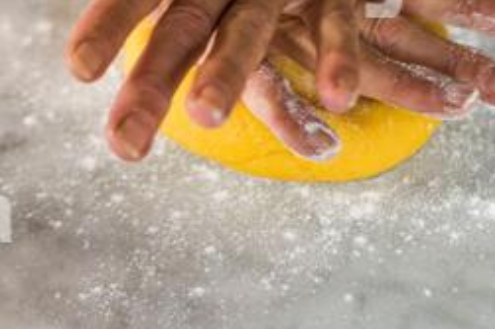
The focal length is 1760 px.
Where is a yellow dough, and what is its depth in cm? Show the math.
Pixel: (269, 154)
Opposite edges: (127, 67), (415, 150)
Apparent size = √((415 − 127)² + (150 − 67)²) = 300 px
Real size ≈ 13.5 cm
Depth = focal length × real size ÷ apparent size = 1760 × 13.5 ÷ 300 = 79.2 cm
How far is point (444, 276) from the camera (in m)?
0.766
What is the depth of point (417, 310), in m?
0.753
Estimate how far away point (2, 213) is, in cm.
78.2
